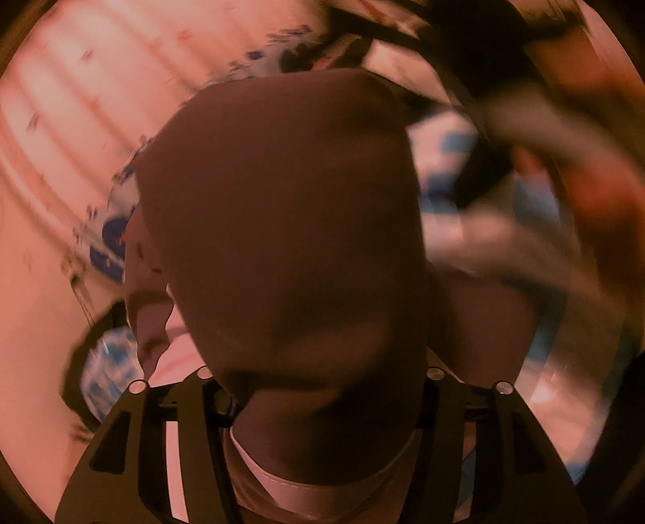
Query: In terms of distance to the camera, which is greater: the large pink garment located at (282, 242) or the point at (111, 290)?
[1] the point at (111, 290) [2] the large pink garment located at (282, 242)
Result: 1
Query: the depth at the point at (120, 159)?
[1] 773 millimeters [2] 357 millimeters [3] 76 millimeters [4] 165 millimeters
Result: 1
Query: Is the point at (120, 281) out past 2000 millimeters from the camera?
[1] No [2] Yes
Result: 1
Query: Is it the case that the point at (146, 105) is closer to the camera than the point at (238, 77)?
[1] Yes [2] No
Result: 1
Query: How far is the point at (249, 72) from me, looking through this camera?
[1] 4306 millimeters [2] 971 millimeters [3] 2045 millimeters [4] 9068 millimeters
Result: 2
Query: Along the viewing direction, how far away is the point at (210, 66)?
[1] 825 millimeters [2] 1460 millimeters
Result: 1
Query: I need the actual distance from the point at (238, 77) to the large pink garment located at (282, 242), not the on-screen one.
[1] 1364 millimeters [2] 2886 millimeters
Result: 1
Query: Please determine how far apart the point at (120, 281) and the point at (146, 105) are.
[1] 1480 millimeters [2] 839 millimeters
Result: 2
